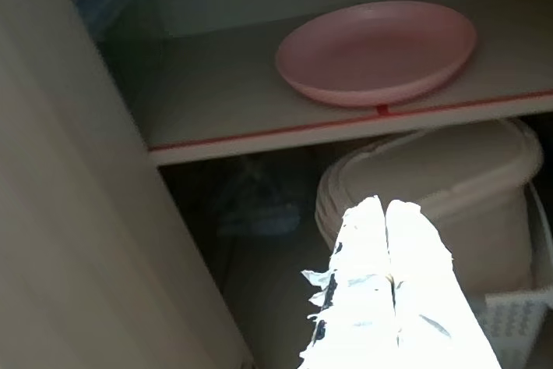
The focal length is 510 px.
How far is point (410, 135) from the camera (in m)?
0.58
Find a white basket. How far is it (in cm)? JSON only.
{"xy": [508, 312], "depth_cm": 59.2}
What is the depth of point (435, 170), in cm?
53.6
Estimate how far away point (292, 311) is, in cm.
83.2
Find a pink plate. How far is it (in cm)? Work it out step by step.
Location: (374, 53)
Opposite edges: (277, 68), (475, 39)
Size in the image = sqrt((475 - 277)^2 + (68 - 39)^2) = 200 px
Physical size: about 19.6 cm
Distance from the camera = focal length * physical size / size in the image = 510 * 19.6 / 200 = 50.0 cm
